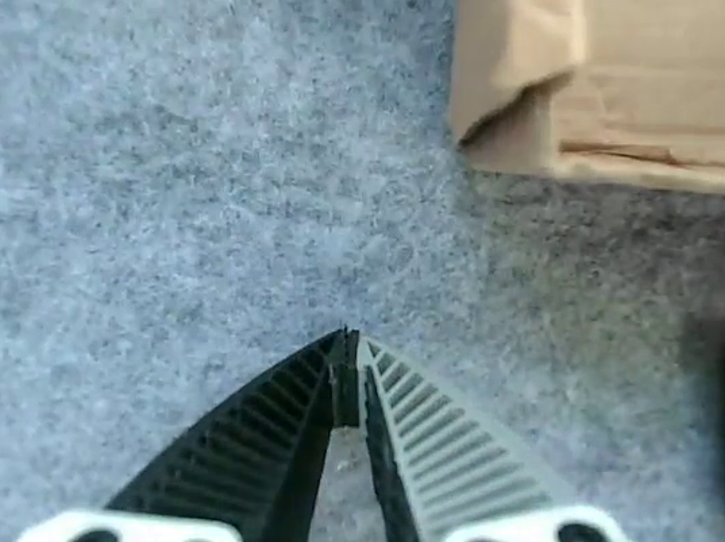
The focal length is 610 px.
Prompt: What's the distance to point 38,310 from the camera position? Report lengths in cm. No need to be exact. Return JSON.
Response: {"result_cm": 12}

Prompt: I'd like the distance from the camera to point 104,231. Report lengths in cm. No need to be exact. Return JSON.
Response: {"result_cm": 12}

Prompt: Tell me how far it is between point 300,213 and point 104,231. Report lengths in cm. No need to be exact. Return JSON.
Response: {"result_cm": 4}

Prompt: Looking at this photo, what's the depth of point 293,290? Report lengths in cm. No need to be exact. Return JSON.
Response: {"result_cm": 12}

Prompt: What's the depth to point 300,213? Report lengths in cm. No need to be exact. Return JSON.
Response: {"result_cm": 12}

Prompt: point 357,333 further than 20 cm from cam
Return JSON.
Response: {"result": false}

